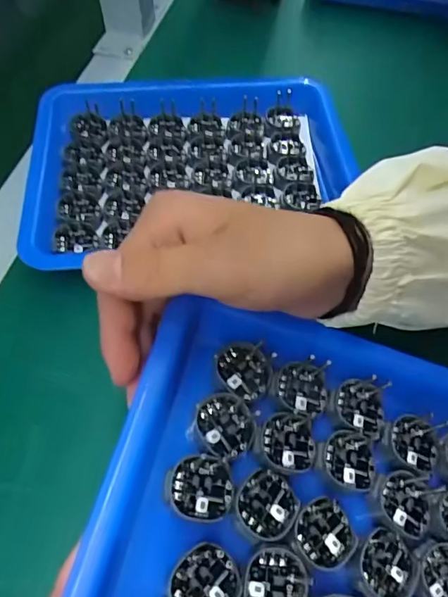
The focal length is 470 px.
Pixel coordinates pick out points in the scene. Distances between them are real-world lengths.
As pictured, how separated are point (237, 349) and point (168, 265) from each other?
68 millimetres

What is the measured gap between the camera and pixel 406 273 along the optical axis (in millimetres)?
207

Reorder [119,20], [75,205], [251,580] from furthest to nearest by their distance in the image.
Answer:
[119,20]
[75,205]
[251,580]

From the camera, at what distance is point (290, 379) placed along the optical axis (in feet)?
0.746

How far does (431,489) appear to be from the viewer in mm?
217

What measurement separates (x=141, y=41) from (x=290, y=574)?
44.4 centimetres

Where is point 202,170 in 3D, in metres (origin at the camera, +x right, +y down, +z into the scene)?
(-0.015, -0.090, 0.333)

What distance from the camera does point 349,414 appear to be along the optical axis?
0.226 meters

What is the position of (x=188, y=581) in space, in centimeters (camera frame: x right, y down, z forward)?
(-1.3, 10.6, 17.8)

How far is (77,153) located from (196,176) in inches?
3.41

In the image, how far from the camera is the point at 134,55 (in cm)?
43.6

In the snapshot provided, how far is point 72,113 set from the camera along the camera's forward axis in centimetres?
35.6

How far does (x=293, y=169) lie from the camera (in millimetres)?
342

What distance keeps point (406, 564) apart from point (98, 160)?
0.301 m

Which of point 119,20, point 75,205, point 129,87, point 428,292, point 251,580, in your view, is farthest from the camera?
point 119,20

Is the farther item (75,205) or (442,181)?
(75,205)

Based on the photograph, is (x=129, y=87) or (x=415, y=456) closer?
(x=415, y=456)

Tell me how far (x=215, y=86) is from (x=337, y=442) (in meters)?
0.277

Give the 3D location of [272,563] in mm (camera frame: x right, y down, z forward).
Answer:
(19, 105, 187)

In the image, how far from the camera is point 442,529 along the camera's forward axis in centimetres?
20.9

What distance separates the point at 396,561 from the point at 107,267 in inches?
6.68

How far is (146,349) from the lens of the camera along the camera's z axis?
211mm

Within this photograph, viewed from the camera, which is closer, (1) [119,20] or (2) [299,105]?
(2) [299,105]
